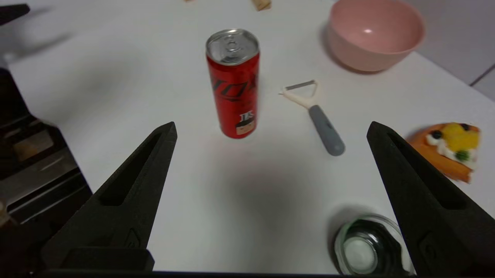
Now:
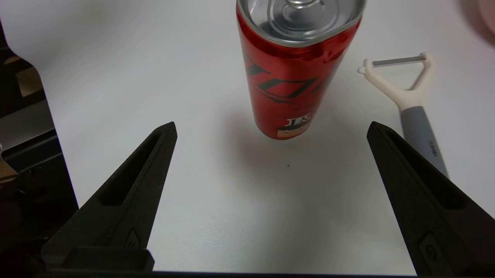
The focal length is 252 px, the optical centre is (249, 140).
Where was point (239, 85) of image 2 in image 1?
[206, 112]
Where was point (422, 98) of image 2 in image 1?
[317, 100]
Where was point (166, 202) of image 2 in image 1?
[169, 192]
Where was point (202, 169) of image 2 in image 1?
[191, 166]
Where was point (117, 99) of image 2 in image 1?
[122, 133]
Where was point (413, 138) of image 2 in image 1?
[317, 122]
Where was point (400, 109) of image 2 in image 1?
[307, 108]
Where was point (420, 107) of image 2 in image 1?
[317, 105]
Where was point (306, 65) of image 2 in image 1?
[241, 74]
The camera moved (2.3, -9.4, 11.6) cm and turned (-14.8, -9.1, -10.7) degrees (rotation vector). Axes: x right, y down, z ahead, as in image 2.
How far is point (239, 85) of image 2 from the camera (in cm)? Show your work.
Same point in image 1: (206, 112)
Lens distortion: small
Corrected for the turn = (206, 112) rotated by (14.8, 9.1, 10.7) degrees = (257, 39)
Shift in y = 39 - 85 = -46 px
Pixels from centre = 39 - 140 = -101 px
Depth = (focal length · move down - pixels from centre · move ahead) / shift = (252 · (-9.4) - (-101) · 11.6) / (-46) = (-2368.8 - (-1171.6)) / (-46) = -1197.2 / (-46) = 26.0 cm
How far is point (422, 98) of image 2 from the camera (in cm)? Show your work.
Same point in image 1: (317, 100)
Lens distortion: small
Corrected for the turn = (317, 100) rotated by (14.8, 9.1, 10.7) degrees = (383, 44)
Shift in y = 44 - 98 = -54 px
Pixels from centre = 44 - 140 = -96 px
Depth = (focal length · move down - pixels from centre · move ahead) / shift = (252 · (-9.4) - (-96) · 11.6) / (-54) = (-2368.8 - (-1113.6)) / (-54) = -1255.2 / (-54) = 23.2 cm
